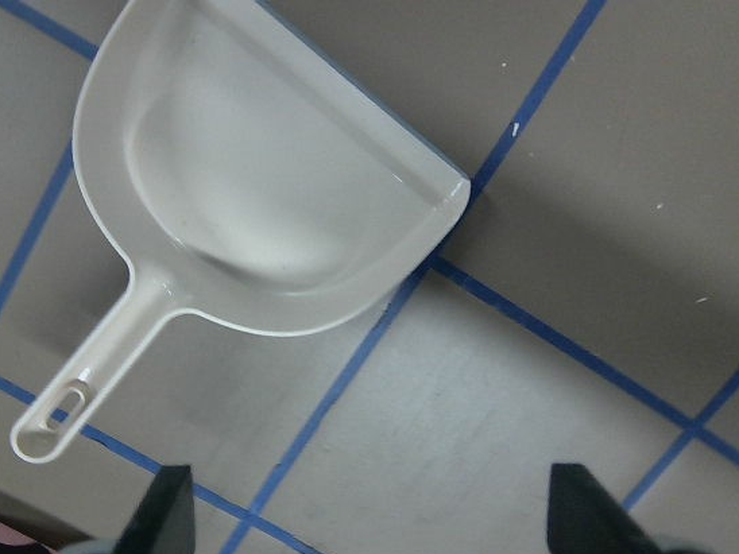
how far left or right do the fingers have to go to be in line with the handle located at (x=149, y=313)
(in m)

It comes to 0.125 metres to the left.

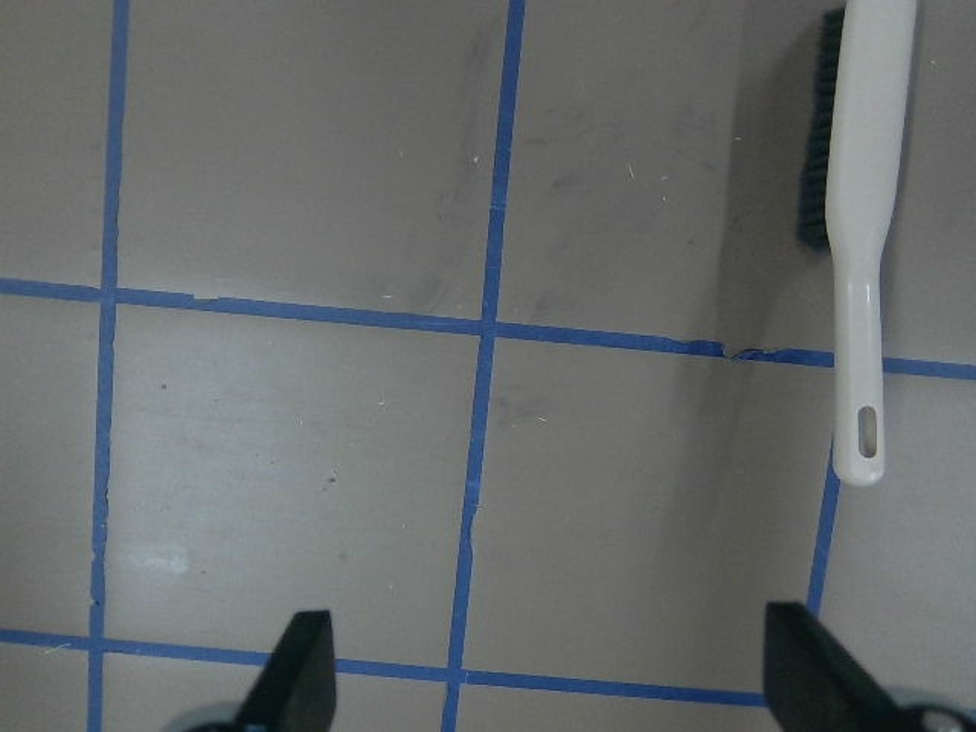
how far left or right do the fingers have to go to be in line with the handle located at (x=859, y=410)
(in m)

It comes to 0.183 metres to the right.

